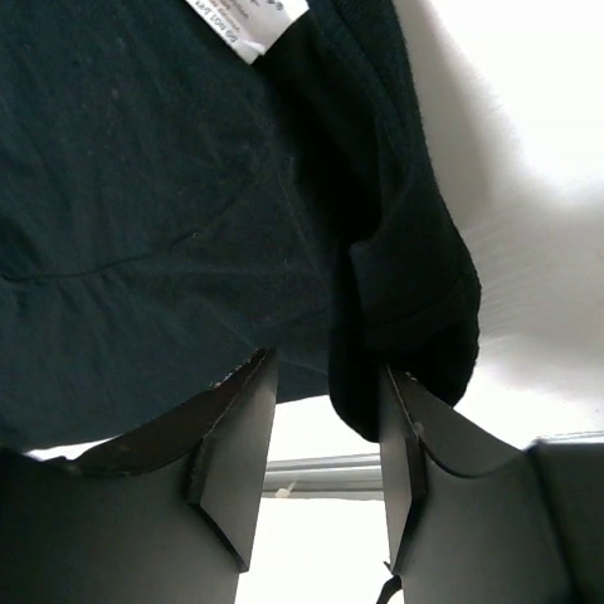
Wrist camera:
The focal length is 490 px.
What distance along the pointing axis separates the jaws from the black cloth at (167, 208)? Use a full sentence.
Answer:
Only counting the approach direction, the black cloth at (167, 208) is forward of the fingertip plane by 6.6 cm.
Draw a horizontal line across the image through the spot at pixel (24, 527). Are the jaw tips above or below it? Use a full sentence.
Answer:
The jaw tips appear above the spot at pixel (24, 527) in the image.
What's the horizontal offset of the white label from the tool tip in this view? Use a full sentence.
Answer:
In the left-right direction, the white label is displaced from the claw by 1.9 cm left.
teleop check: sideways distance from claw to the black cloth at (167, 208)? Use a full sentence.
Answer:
The lateral offset of the black cloth at (167, 208) from the gripper fingertips is 6.2 cm left.
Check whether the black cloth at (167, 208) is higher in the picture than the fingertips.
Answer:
Yes.
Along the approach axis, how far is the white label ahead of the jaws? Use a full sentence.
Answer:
Along the tool axis, the white label sits beyond the tool tip by 5.7 cm.
